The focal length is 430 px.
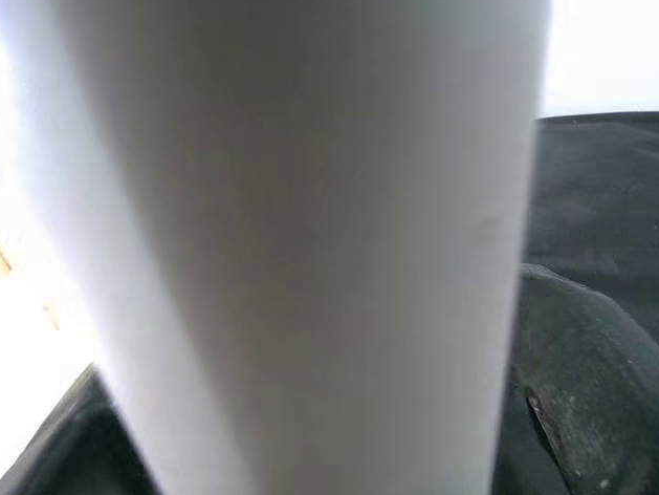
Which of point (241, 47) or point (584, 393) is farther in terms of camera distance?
point (584, 393)

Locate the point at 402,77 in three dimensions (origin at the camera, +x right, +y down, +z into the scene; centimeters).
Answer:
(0.8, -1.8, 4.4)

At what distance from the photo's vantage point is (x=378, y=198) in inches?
1.74

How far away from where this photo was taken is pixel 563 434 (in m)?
0.061

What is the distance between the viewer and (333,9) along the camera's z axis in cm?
3.7

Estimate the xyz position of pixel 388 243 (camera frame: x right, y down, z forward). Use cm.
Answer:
(0.6, 0.0, 4.6)

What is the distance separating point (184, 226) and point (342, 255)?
17 millimetres

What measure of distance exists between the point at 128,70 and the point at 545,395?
0.067 m

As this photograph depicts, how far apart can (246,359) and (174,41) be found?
0.035 metres

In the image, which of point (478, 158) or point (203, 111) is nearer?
point (203, 111)

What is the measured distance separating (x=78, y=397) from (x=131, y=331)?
0.055 ft

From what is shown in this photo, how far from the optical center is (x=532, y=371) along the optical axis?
6.1 centimetres

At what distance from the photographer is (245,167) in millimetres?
39

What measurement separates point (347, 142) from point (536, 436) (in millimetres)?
53

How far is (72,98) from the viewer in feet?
0.155

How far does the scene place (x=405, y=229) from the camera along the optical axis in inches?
1.77

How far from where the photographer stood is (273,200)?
0.042m

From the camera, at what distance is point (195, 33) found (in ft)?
0.122

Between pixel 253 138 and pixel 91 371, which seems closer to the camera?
pixel 253 138

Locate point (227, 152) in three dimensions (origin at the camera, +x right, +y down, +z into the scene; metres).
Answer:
(-0.009, -0.009, 0.039)
